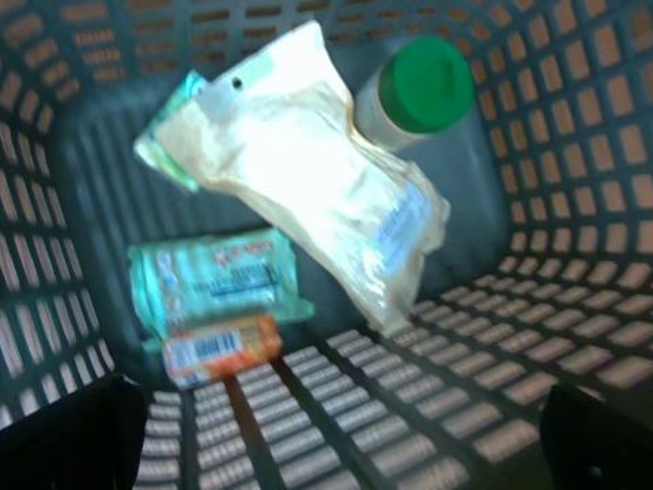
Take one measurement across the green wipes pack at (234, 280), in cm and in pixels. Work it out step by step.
Actual size: about 11.9 cm
Edge pixels: (132, 294), (295, 273)
Size in pixels = sqrt((295 - 132)^2 + (294 - 273)^2) = 164 px
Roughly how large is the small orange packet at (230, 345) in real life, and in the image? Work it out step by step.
Actual size: about 7.4 cm
Edge pixels: (166, 367), (276, 330)
Size in pixels = sqrt((276 - 166)^2 + (367 - 330)^2) = 116 px
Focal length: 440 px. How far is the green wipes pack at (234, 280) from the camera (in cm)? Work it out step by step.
Depth = focal length * actual size / size in pixels = 440 * 11.9 / 164 = 31.9 cm
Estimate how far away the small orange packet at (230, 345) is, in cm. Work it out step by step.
Depth = focal length * actual size / size in pixels = 440 * 7.4 / 116 = 28.1 cm
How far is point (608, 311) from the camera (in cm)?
27.3
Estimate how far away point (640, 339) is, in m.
0.234
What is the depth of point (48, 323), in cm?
23.0
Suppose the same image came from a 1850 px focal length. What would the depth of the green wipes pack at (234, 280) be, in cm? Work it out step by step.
Depth = focal length * actual size / size in pixels = 1850 * 11.9 / 164 = 134.2 cm
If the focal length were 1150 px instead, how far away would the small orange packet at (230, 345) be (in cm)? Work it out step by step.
Depth = focal length * actual size / size in pixels = 1150 * 7.4 / 116 = 73.4 cm
